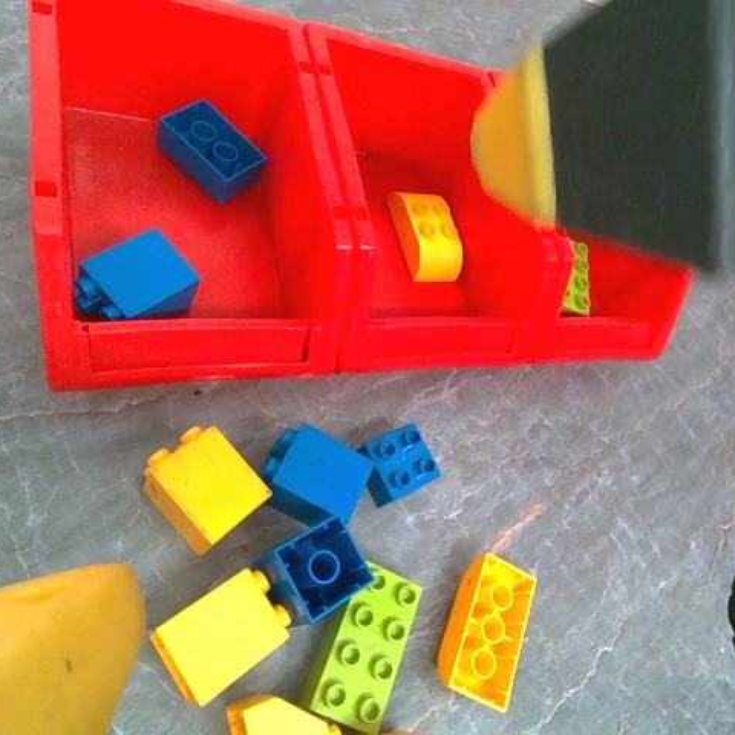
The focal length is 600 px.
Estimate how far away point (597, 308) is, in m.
0.447
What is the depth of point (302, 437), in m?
0.270
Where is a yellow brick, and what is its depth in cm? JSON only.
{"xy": [271, 714], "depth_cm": 22.0}
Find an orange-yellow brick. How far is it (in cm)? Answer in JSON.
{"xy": [429, 233], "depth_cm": 36.9}
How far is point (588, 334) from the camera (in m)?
0.370
